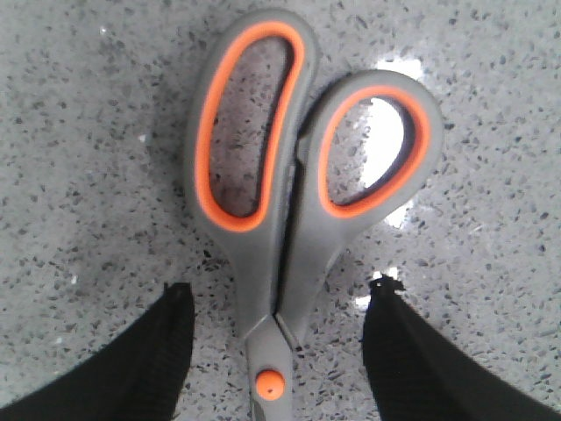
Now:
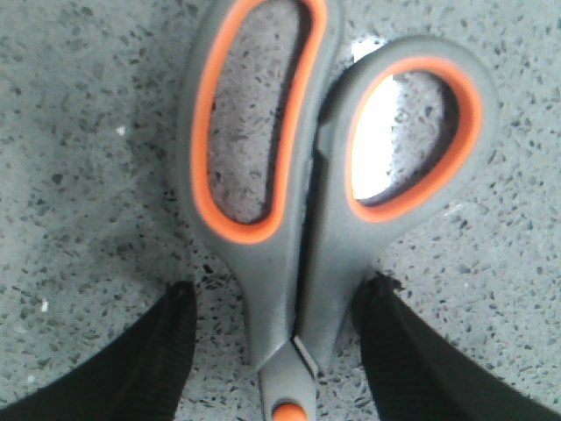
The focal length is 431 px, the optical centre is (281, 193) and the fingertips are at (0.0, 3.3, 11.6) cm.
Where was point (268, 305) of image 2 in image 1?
[254, 285]
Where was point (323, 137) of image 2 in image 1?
[302, 147]
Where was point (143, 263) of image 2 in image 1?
[155, 247]
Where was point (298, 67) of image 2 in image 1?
[283, 91]
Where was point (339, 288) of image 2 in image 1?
[313, 272]
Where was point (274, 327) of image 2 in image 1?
[259, 303]
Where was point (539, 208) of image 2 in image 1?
[487, 213]
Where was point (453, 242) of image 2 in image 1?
[413, 239]
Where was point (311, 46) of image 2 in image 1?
[293, 75]
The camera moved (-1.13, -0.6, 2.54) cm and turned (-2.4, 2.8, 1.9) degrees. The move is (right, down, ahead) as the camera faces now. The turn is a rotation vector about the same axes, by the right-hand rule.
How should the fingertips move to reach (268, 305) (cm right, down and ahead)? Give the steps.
Match in image 1: (254, 285)
Lens distortion: small
Without the rotation = (254, 285) rotated by (2.4, -2.8, -1.9) degrees = (236, 268)
Shift in y = 268 - 305 = -37 px
Pixels from centre = 268 - 193 = 75 px
Depth = (focal length * move down - pixels from centre * move ahead) / shift = (431 * (-0.6) - 75 * 2.54) / (-37) = (-258.6 - 190.5) / (-37) = -449.1 / (-37) = 12.1 cm
Right of the camera = (x - centre x) * depth / focal length = (268 - 281) * 12.1 / 431 = -0.4 cm
Down from the camera = (y - centre y) * depth / focal length = (305 - 193) * 12.1 / 431 = 3.1 cm
From the fingertips = (right, down, depth) - fingertips = (-0.4, 3.1, 12.1) - (0.0, 3.3, 11.6) = (-0.4, -0.2, 0.5) cm
Between the fingers? yes
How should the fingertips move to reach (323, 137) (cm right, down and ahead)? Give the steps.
Match in image 1: (302, 147)
Lens distortion: small
Without the rotation = (302, 147) rotated by (2.4, -2.8, -1.9) degrees = (279, 128)
Shift in x = 279 - 323 = -44 px
Pixels from centre = 279 - 281 = -2 px
Depth = (focal length * move right - pixels from centre * move ahead) / shift = (431 * (-1.13) - (-2) * 2.54) / (-44) = (-487.03 - (-5.08)) / (-44) = -481.95 / (-44) = 11.0 cm
Right of the camera = (x - centre x) * depth / focal length = (323 - 281) * 11.0 / 431 = 1.1 cm
Down from the camera = (y - centre y) * depth / focal length = (137 - 193) * 11.0 / 431 = -1.4 cm
From the fingertips = (right, down, depth) - fingertips = (1.1, -1.4, 11.0) - (0.0, 3.3, 11.6) = (1.1, -4.7, -0.6) cm
Between the fingers? no
